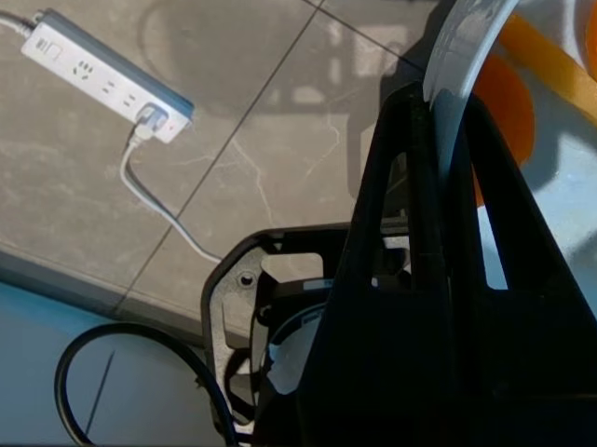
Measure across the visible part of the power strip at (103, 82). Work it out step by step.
Actual size ≈ 6.3 cm
Edges: (94, 98), (120, 56)
Apparent size = sqrt((120 - 94)^2 + (98 - 56)^2) = 49 px
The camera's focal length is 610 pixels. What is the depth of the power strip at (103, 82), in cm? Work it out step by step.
Depth = focal length * actual size / apparent size = 610 * 6.3 / 49 = 78.4 cm
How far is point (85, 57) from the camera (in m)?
0.742
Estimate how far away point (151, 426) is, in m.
0.906
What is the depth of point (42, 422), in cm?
82.1
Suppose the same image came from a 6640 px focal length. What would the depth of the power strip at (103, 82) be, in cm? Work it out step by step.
Depth = focal length * actual size / apparent size = 6640 * 6.3 / 49 = 853.7 cm
